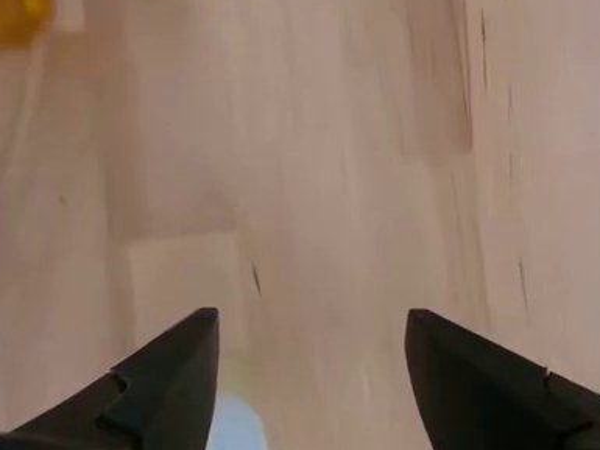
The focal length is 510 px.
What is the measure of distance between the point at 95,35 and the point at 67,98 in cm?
2.6

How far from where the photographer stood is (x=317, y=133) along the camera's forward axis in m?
0.19

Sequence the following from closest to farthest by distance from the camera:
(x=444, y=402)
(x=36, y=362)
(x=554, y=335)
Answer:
(x=444, y=402) → (x=36, y=362) → (x=554, y=335)

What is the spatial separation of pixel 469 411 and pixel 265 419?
0.380 feet

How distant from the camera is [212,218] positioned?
183 mm

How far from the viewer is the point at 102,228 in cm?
17.8

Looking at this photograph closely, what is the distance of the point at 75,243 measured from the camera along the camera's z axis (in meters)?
0.18

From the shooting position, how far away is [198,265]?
0.18 metres

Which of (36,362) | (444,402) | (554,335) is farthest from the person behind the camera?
(554,335)

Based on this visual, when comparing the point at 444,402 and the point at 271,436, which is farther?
the point at 271,436

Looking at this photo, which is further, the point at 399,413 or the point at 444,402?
the point at 399,413

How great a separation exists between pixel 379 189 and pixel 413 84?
42 millimetres

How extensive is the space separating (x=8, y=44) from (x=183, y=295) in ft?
0.36

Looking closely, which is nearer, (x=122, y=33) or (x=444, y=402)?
(x=444, y=402)

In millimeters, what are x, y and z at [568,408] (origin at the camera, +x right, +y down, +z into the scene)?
(34, 24, 66)

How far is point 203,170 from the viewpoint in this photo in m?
0.18

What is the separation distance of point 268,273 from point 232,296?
0.01 meters

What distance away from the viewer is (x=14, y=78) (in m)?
0.18

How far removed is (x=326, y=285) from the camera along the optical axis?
18.7cm

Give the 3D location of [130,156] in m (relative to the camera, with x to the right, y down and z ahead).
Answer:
(-0.061, -0.025, 0.181)

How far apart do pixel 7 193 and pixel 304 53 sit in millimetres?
119

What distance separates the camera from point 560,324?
0.20 meters

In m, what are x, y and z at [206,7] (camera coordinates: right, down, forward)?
(-0.035, -0.080, 0.187)
